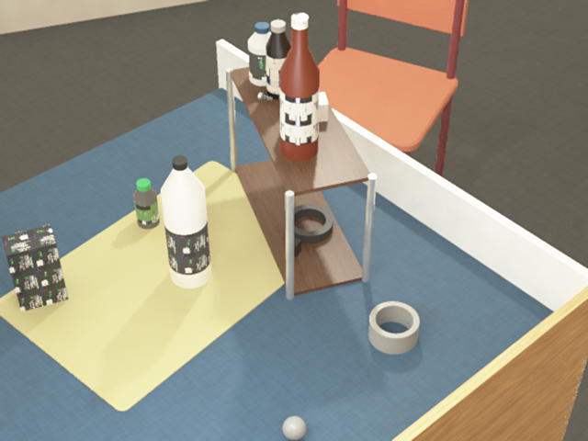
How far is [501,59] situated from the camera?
4034 mm

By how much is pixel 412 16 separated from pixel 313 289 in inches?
50.64

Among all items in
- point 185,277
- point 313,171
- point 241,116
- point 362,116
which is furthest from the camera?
point 362,116

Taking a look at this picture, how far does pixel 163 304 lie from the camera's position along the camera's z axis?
203.6 centimetres

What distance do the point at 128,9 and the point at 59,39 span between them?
34.5cm

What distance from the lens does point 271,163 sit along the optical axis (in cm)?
238.0

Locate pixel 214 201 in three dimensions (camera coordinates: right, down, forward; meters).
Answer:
(-0.186, -0.044, 2.282)

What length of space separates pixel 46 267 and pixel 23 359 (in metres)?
0.19

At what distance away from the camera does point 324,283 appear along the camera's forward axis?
2.07 m

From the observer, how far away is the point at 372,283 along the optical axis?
2085 mm

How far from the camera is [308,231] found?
2195 millimetres

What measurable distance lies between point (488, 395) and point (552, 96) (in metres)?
2.33

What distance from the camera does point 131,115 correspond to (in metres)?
3.74

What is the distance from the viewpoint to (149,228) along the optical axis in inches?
86.97

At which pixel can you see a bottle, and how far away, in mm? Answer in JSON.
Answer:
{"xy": [146, 205], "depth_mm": 2164}

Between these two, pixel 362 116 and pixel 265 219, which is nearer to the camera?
pixel 265 219

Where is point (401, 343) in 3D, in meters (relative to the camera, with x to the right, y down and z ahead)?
(0.212, 0.241, 1.918)

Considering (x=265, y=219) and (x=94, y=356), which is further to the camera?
(x=265, y=219)
